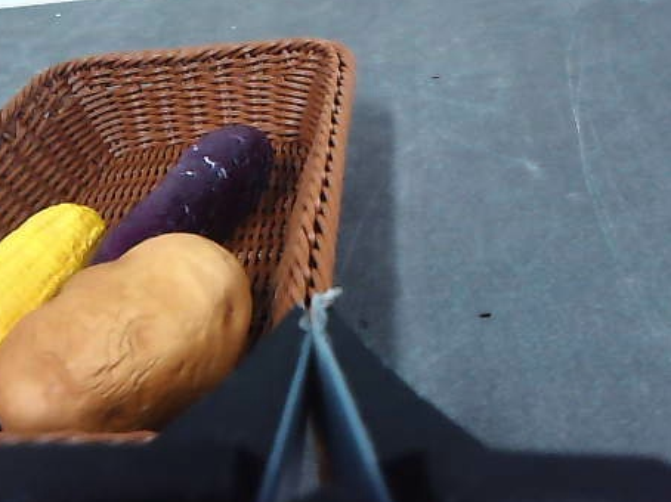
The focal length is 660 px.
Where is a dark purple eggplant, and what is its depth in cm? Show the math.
Pixel: (212, 191)
Endpoints: (161, 182), (224, 241)
Apparent size = sqrt((224 - 161)**2 + (241 - 182)**2) = 86 px
Real size ~ 4.0 cm
Depth = focal length * real size / apparent size = 660 * 4.0 / 86 = 30.7 cm
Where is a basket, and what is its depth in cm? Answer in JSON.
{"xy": [99, 124], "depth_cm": 41.6}
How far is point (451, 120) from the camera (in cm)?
43.0
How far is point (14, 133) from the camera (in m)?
0.362
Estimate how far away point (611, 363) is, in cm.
25.9
